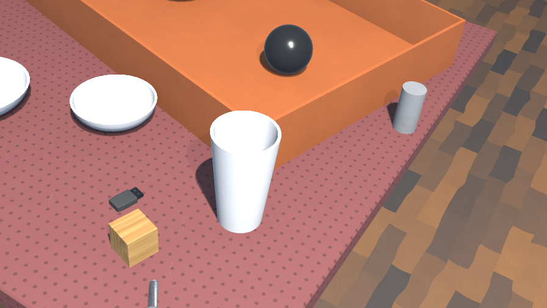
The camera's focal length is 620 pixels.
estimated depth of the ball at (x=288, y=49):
0.818 m
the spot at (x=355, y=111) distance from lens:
0.784 m
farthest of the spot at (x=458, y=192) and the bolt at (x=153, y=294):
the spot at (x=458, y=192)
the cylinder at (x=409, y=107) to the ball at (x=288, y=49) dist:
0.176 m
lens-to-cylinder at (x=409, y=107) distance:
0.763 m
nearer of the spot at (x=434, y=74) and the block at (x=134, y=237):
the block at (x=134, y=237)
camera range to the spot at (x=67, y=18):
0.877 m
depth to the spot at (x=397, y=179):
0.745 m
